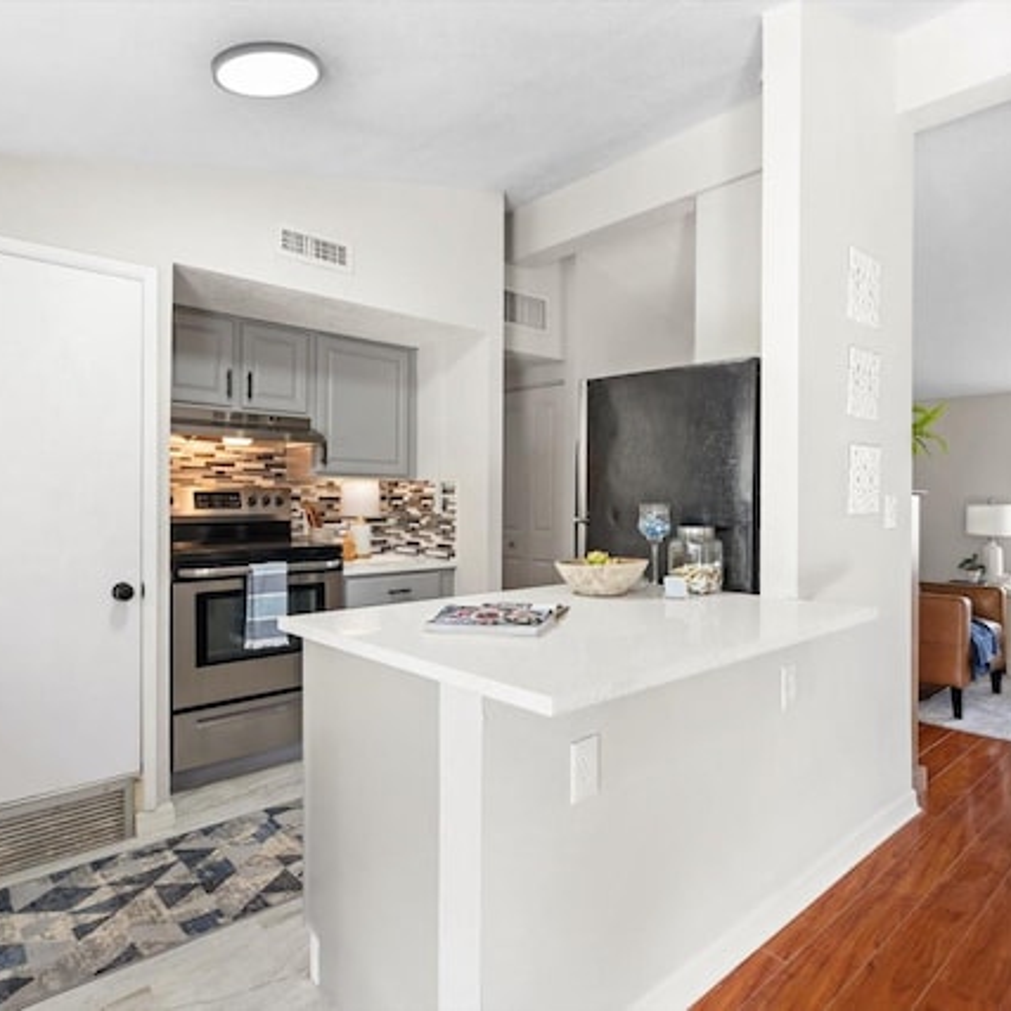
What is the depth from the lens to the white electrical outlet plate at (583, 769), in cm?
152.7
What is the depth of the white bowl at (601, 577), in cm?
207.6
